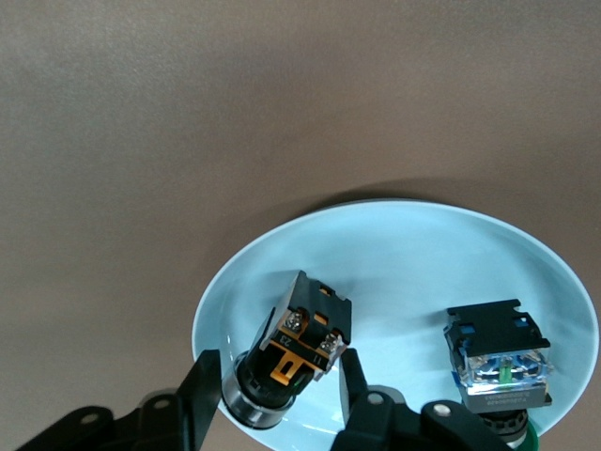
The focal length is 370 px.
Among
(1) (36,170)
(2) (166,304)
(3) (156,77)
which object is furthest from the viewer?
(2) (166,304)

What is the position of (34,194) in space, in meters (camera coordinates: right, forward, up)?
(-0.124, 0.166, 0.016)

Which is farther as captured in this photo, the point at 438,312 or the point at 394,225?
the point at 438,312

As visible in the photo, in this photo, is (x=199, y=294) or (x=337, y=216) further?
(x=199, y=294)

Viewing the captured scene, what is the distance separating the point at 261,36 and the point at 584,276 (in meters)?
0.17

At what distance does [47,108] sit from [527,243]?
196 millimetres

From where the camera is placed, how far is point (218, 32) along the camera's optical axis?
0.12 metres

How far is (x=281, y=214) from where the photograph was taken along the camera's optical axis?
0.16 meters

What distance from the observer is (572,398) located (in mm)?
171

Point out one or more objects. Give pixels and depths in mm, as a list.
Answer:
- orange switch [290,356]: 146 mm
- blue plate [394,254]: 161 mm

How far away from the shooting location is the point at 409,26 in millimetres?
119

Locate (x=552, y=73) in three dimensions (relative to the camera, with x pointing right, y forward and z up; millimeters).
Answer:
(84, 122, 53)

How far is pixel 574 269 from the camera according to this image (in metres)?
0.16

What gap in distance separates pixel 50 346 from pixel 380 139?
0.23m

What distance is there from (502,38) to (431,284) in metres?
0.10

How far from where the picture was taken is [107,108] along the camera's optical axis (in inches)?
5.60

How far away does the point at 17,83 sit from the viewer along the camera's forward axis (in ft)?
0.46

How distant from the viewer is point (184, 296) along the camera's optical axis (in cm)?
18.8
